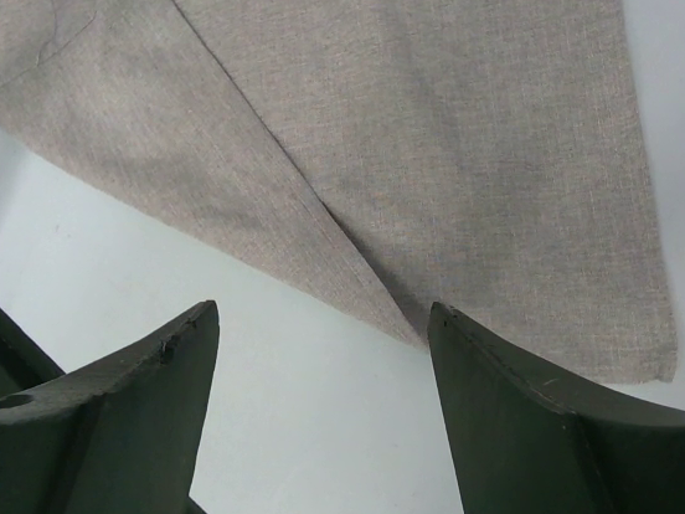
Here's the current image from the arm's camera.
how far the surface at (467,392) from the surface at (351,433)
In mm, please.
221 mm
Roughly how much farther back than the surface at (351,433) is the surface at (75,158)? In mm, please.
78 mm
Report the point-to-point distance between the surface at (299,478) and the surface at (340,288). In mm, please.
130 mm
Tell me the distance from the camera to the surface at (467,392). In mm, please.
115 mm
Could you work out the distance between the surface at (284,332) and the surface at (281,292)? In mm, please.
27 mm
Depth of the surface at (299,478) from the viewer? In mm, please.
331 mm
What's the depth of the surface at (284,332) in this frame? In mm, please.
334 mm
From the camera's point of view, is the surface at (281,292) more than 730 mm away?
no
